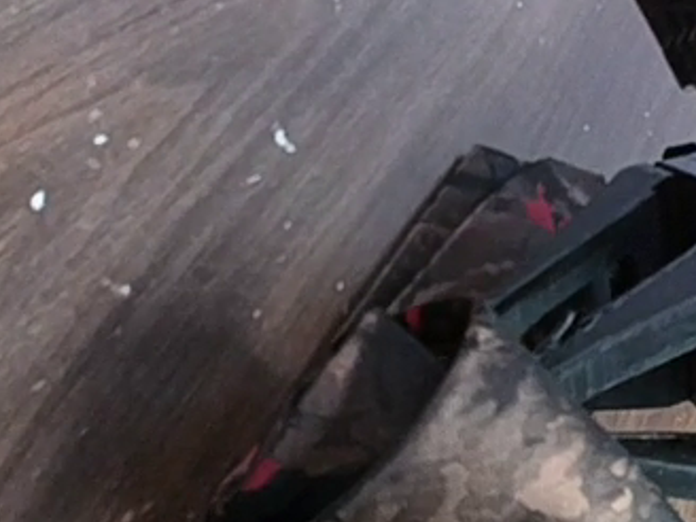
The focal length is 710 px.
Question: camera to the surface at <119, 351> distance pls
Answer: 13.8 centimeters

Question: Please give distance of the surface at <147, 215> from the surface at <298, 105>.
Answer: 5.8 centimeters

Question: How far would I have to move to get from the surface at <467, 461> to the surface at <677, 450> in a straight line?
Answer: 7.4 centimeters

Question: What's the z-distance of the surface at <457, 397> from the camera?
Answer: 9.2 centimeters

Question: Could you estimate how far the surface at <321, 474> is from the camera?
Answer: 10.9 centimeters

